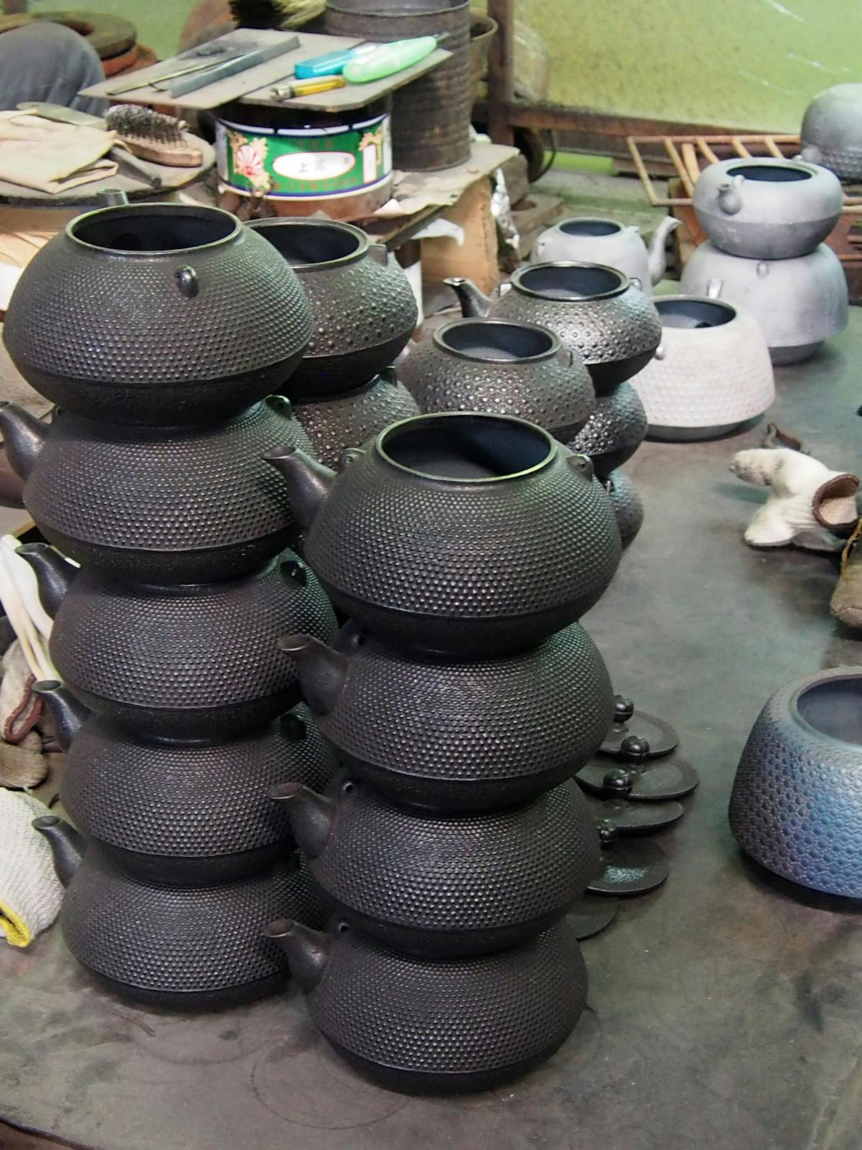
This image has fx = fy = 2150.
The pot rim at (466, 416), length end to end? 0.4 feet.
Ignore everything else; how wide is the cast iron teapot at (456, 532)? 0.6 feet.
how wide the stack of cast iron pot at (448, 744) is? 0.6 feet.
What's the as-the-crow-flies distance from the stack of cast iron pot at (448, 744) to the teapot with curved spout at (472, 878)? 0.3 feet.
